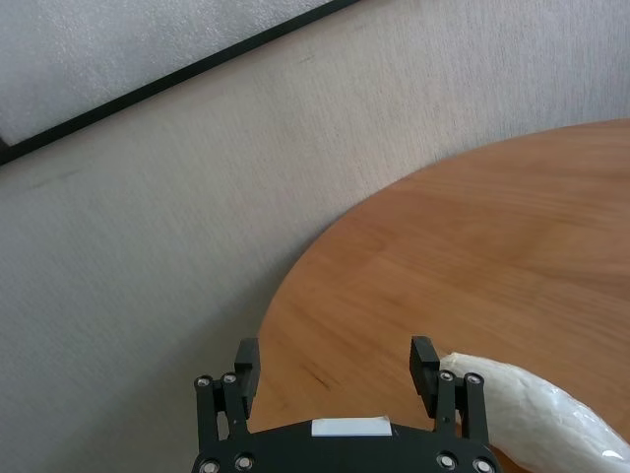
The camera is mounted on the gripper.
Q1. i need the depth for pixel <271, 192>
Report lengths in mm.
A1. 512 millimeters

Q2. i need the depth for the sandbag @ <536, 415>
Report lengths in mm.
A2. 197 millimeters

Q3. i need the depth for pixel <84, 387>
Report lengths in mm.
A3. 521 millimeters

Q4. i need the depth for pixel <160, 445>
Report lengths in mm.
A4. 601 millimeters

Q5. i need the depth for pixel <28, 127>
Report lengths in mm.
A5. 377 millimeters

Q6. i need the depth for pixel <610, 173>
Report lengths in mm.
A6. 402 millimeters

